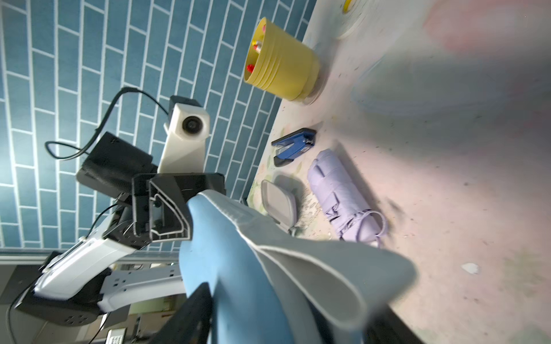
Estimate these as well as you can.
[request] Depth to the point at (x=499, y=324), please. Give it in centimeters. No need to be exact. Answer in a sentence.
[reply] In this image, the depth of the point at (x=499, y=324) is roughly 16 centimeters.
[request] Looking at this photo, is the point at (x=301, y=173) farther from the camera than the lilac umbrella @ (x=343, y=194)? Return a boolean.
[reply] true
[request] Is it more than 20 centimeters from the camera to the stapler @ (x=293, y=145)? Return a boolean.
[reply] true
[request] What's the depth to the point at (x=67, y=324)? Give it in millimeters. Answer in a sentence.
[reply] The camera is separated from the point at (x=67, y=324) by 323 millimeters.
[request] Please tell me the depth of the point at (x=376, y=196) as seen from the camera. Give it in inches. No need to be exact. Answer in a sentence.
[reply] The camera sees the point at (x=376, y=196) at a depth of 11 inches.
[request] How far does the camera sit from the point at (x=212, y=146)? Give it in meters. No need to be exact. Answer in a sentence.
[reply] The estimated depth of the point at (x=212, y=146) from the camera is 0.67 meters.
